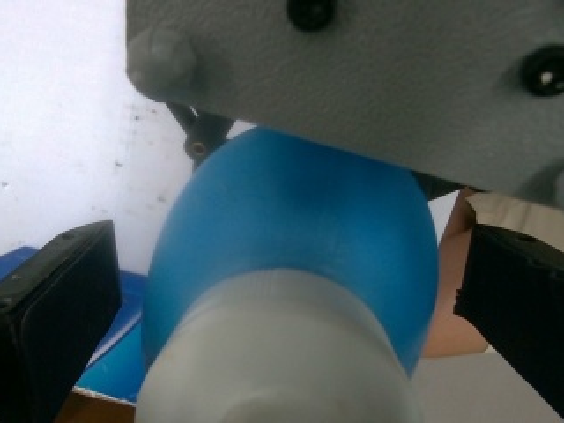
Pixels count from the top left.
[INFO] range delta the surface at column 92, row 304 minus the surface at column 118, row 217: -27.5 centimeters.
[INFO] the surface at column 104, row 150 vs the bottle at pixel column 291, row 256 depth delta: 27.3 centimeters.
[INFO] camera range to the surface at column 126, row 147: 34.3 centimeters.
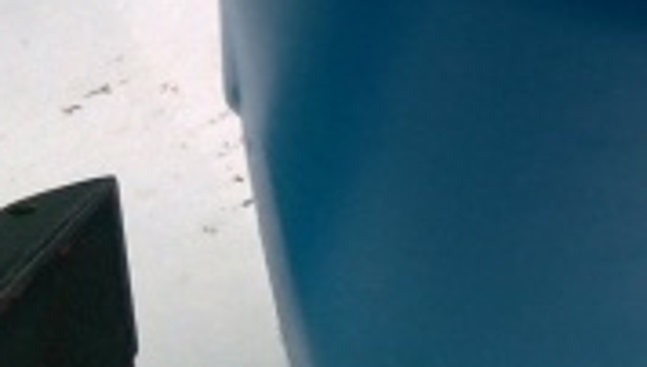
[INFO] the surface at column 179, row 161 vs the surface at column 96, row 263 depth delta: 14.1 centimeters.
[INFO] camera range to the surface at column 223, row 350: 18.9 centimeters.
